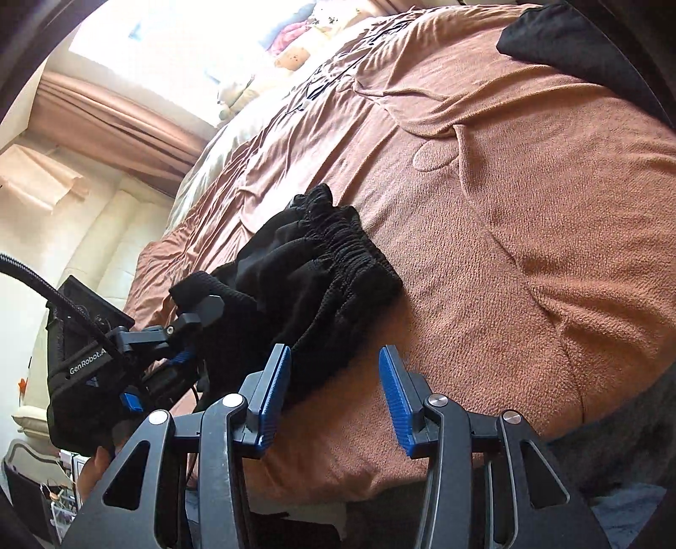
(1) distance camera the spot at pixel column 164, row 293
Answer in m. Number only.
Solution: 0.781
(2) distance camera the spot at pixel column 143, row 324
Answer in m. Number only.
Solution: 0.720
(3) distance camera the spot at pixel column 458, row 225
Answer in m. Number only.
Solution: 0.187
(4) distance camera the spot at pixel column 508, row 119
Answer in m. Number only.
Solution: 0.174
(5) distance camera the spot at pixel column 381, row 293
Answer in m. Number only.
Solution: 0.186
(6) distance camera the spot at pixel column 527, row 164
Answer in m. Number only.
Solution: 0.156
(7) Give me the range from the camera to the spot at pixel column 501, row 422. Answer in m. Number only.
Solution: 0.065
